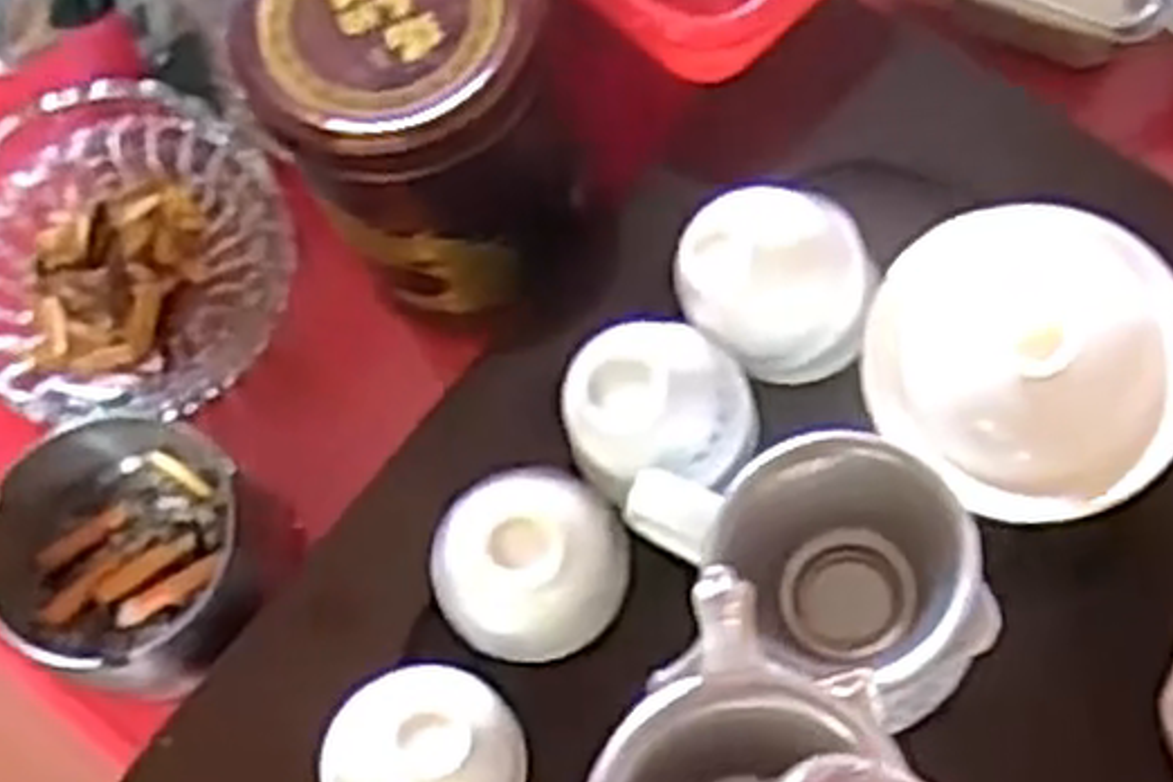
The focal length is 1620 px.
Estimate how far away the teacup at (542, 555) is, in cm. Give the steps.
Edges: (428, 566), (632, 566)
Real size ≈ 5.9 cm
Size in pixels = 632 − 428 = 204 px
Distance = focal length × real size / size in pixels = 1620 × 5.9 / 204 = 46.9 cm
